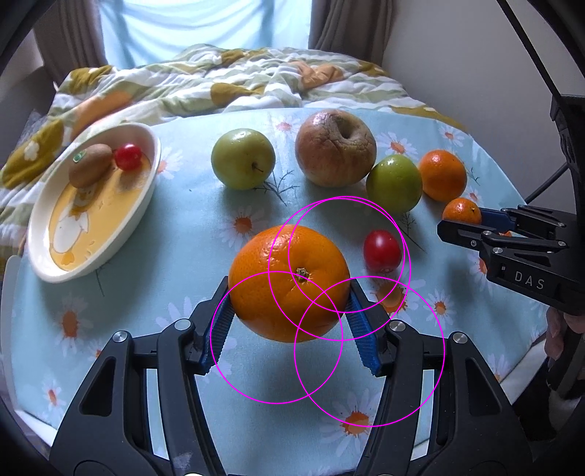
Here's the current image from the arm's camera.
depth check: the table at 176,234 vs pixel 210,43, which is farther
Pixel 210,43

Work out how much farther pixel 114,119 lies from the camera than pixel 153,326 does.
About 0.354 m

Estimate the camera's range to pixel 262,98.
About 0.490 m

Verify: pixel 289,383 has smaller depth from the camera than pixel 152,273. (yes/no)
Yes

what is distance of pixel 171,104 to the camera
About 0.542 m

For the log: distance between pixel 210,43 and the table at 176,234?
About 1.425 m

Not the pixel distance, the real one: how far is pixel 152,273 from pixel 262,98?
About 0.486 m

